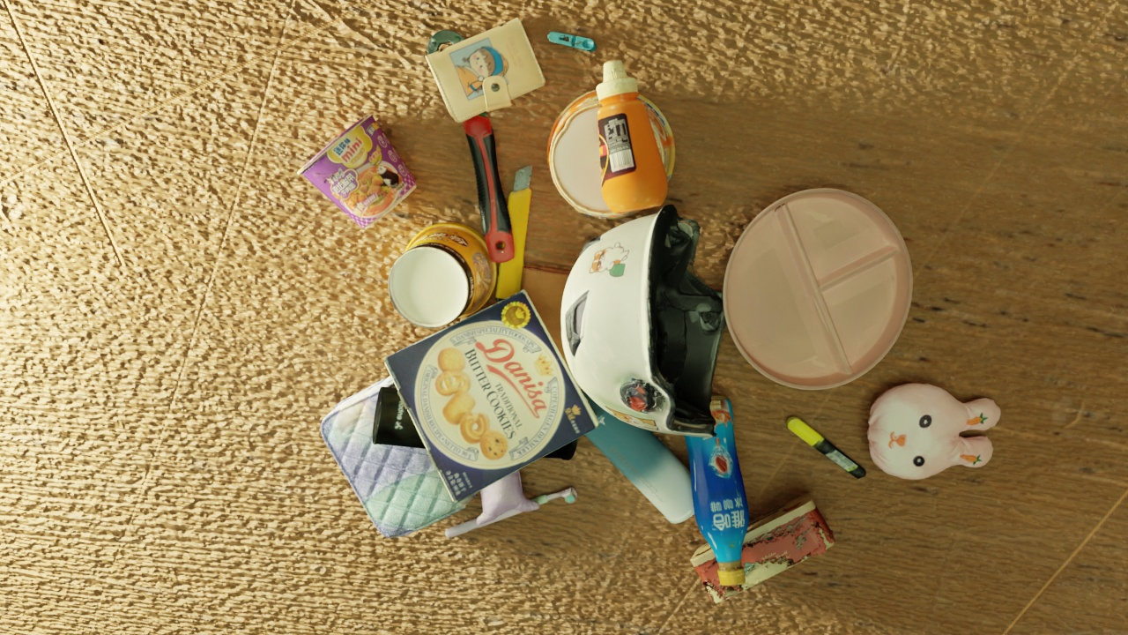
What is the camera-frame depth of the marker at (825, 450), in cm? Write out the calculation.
Edges: (787, 418), (864, 476)
True span parallel to the image plane ≈ 12.1 cm
Span in the image = √((864 - 787)² + (476 - 418)²) = 96 px
Focal length ≈ 810 px
Distance from the camera = focal length × true span / span in the image = 810 × 12.1 / 96 = 102.1 cm
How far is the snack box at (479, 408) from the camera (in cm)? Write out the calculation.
Edges: (418, 431), (562, 356)
True span parallel to the image plane ≈ 18.4 cm
Span in the image = √((562 - 418)² + (431 - 356)²) = 162 px
Distance from the camera = focal length × true span / span in the image = 810 × 18.4 / 162 = 92.0 cm
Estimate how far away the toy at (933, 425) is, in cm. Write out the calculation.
Edges: (867, 419), (1000, 419)
True span parallel to the image plane ≈ 15.9 cm
Span in the image = 1000 - 867 = 133 px
Distance from the camera = focal length × true span / span in the image = 810 × 15.9 / 133 = 96.8 cm
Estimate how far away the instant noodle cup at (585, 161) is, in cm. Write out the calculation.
Edges: (546, 154), (675, 154)
True span parallel to the image plane ≈ 14.2 cm
Span in the image = 675 - 546 = 129 px
Distance from the camera = focal length × true span / span in the image = 810 × 14.2 / 129 = 89.2 cm
